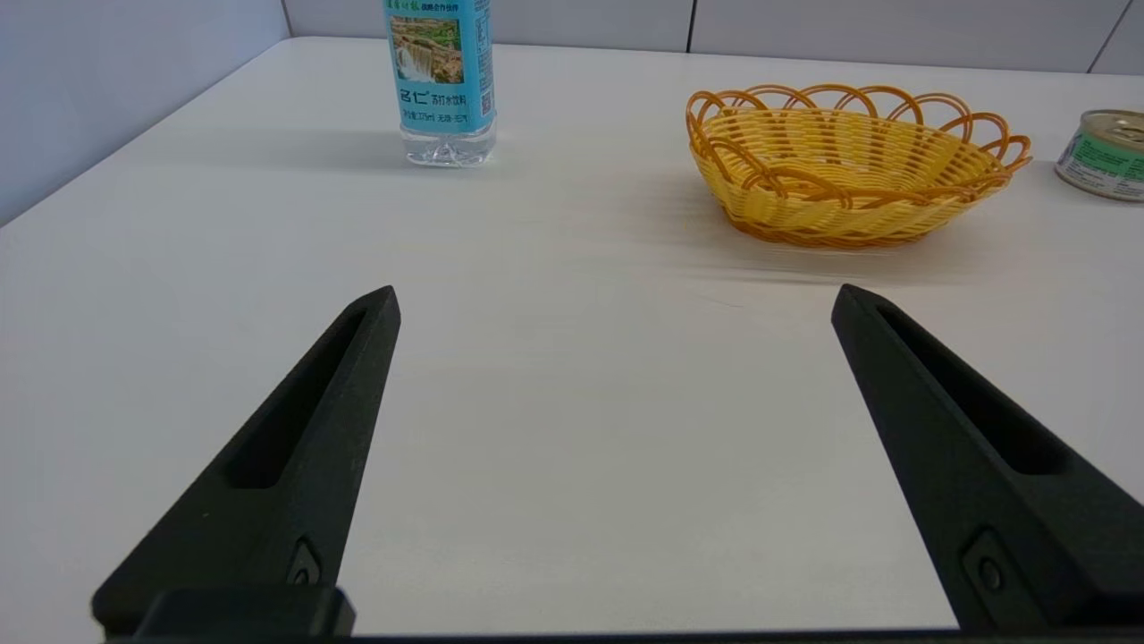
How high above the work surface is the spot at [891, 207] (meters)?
0.033
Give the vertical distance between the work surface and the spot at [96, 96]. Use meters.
0.031
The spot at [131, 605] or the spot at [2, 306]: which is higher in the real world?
spot at [131, 605]
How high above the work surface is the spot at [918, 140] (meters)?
0.036
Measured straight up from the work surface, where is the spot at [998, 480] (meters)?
0.111
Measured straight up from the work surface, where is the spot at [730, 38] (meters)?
0.017
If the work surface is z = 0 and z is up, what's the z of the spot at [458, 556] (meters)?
0.000
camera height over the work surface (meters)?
0.172
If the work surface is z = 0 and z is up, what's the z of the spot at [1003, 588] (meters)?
0.102
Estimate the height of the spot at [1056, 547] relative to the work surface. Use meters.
0.113
